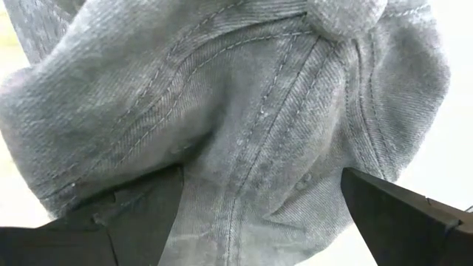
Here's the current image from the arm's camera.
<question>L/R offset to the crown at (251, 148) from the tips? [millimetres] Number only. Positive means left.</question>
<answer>+5</answer>
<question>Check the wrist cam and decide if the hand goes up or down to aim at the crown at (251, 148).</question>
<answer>up</answer>
